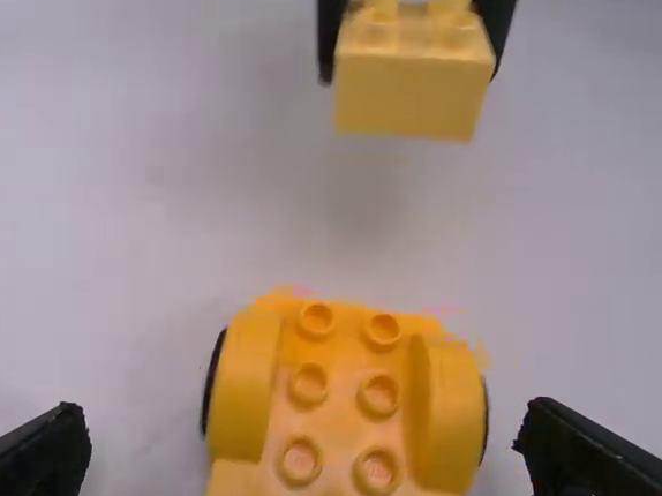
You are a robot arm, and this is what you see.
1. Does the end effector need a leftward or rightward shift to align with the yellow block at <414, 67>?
right
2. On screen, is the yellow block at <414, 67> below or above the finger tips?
above
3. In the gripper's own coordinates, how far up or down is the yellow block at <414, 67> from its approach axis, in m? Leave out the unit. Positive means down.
-0.068
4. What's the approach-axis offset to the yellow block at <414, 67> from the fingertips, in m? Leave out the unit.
0.030
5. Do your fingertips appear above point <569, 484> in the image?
yes
